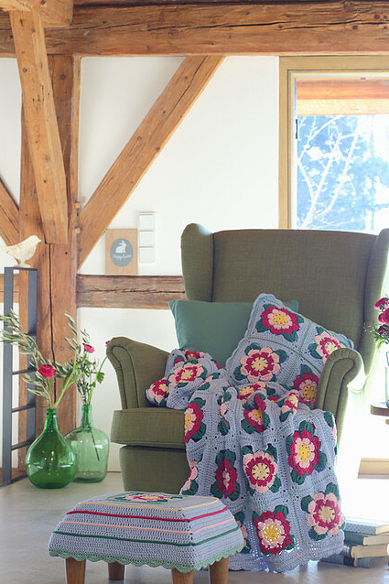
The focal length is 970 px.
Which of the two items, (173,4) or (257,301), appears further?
(173,4)

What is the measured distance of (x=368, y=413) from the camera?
12.4 ft

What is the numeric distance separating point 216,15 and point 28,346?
6.35ft

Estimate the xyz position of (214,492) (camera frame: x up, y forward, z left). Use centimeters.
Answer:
(-68, 333, -7)

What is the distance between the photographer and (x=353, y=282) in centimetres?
392

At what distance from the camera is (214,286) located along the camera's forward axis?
4170 millimetres

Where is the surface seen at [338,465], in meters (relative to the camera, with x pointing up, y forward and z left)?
(-0.61, 3.44, -0.50)

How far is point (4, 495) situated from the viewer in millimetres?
4498

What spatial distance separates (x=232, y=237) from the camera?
4187mm

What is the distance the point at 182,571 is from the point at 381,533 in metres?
0.85

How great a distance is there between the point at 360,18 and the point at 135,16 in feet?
3.80

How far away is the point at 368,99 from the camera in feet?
17.0

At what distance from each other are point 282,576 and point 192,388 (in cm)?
73

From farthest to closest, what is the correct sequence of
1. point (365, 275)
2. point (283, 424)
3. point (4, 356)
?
1. point (4, 356)
2. point (365, 275)
3. point (283, 424)

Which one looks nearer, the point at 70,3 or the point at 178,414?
the point at 178,414

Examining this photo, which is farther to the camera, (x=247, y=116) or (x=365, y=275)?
(x=247, y=116)

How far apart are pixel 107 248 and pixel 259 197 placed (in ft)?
2.81

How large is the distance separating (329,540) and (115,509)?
77 cm

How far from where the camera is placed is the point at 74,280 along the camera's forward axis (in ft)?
16.9

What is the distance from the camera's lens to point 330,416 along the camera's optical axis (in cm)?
335

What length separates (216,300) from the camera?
13.6 feet

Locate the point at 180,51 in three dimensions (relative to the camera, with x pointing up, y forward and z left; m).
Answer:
(1.24, 4.99, 0.07)

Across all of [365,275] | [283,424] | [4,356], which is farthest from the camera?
[4,356]
